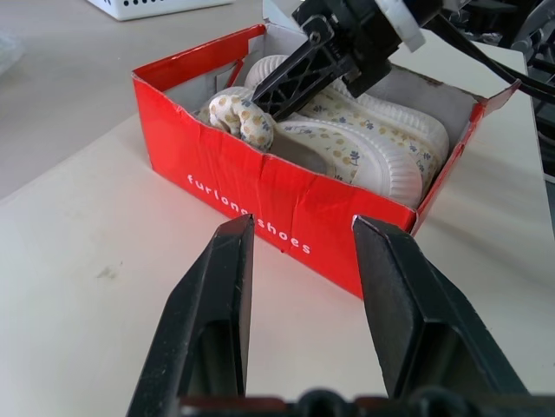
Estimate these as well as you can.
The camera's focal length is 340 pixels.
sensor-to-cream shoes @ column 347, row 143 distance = 7.7 in
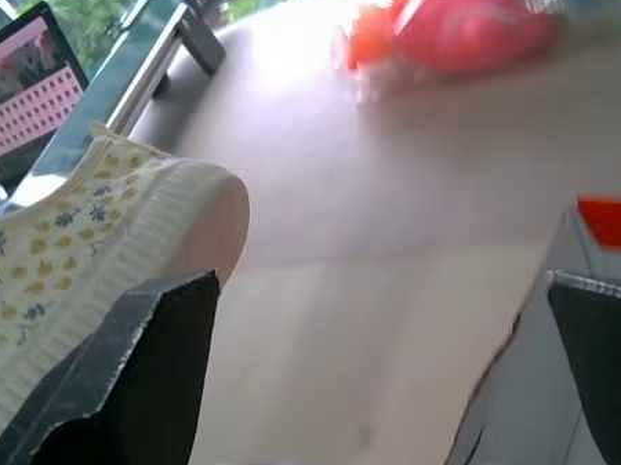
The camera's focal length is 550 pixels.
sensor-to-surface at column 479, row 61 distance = 13.3 in
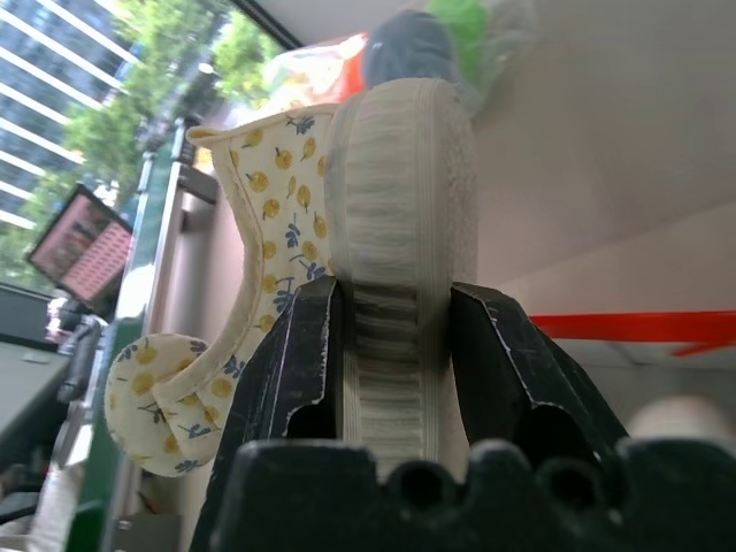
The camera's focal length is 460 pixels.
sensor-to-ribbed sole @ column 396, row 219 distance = 3.4 in
